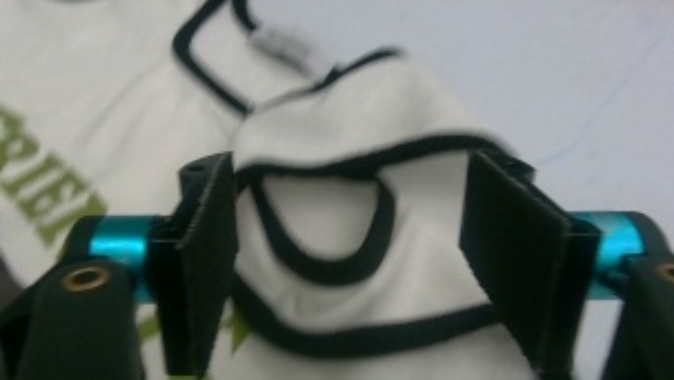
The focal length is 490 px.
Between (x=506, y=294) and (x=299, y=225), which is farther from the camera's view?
(x=299, y=225)

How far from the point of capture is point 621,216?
8.8cm

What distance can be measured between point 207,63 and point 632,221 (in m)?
0.205

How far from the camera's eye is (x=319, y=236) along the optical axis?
172 millimetres

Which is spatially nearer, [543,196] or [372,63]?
[543,196]

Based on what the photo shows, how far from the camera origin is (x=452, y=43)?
26.2 centimetres

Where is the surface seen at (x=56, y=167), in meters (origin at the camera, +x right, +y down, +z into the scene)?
(-0.112, -0.009, 0.184)

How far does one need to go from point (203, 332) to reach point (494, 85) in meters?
0.199

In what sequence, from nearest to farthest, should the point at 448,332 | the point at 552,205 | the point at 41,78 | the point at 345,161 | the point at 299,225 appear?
the point at 552,205, the point at 448,332, the point at 299,225, the point at 345,161, the point at 41,78

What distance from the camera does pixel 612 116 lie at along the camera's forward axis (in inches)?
8.93

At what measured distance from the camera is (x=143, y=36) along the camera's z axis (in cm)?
25.6

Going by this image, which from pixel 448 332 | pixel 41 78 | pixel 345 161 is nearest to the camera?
pixel 448 332

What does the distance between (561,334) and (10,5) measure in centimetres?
33.0

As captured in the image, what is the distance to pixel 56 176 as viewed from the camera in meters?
0.181

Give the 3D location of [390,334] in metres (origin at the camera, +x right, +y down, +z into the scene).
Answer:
(0.016, 0.043, 0.146)

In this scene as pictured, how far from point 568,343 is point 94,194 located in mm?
160

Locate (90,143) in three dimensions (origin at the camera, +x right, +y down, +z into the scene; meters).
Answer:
(-0.104, -0.020, 0.196)

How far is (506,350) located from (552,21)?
8.25 inches

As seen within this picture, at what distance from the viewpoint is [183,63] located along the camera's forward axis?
9.39 inches

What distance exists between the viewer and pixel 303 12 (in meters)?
0.278

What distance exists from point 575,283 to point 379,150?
124 mm

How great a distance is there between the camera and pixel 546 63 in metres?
0.253
